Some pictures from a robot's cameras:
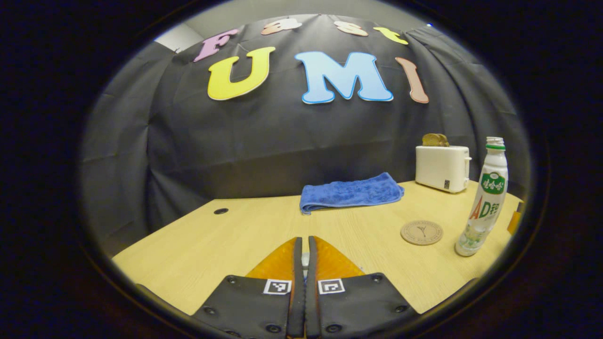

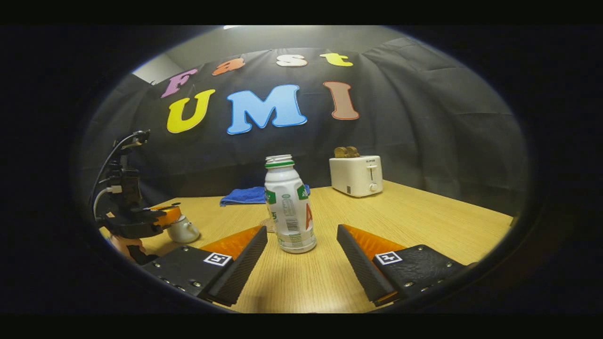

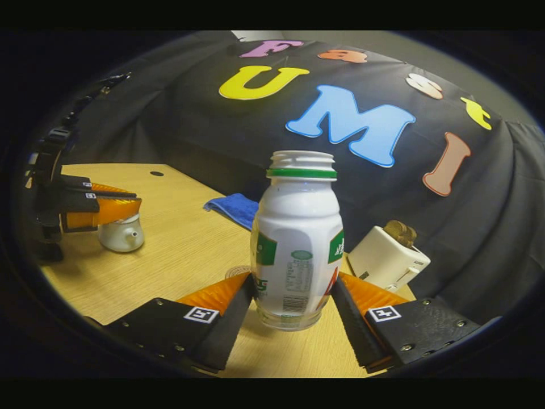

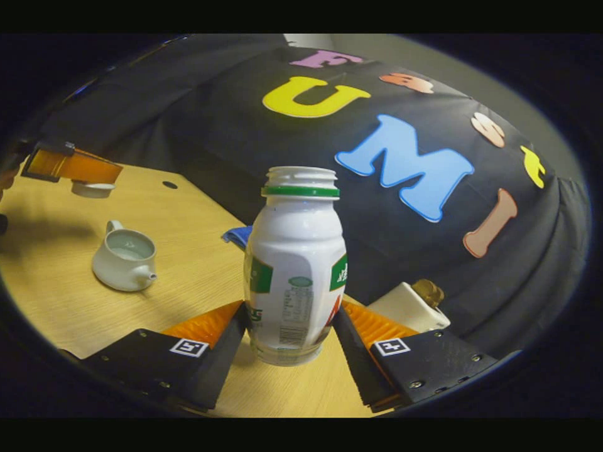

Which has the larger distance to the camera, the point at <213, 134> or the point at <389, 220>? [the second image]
the point at <213, 134>
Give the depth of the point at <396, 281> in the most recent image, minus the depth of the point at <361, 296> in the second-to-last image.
17.3 inches
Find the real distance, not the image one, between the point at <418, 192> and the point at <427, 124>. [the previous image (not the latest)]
10.3 inches
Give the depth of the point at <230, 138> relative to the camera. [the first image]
21.8 inches
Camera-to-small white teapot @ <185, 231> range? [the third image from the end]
9.4 inches
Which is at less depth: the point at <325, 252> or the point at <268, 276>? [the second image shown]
the point at <268, 276>
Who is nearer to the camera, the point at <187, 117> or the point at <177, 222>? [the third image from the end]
the point at <177, 222>
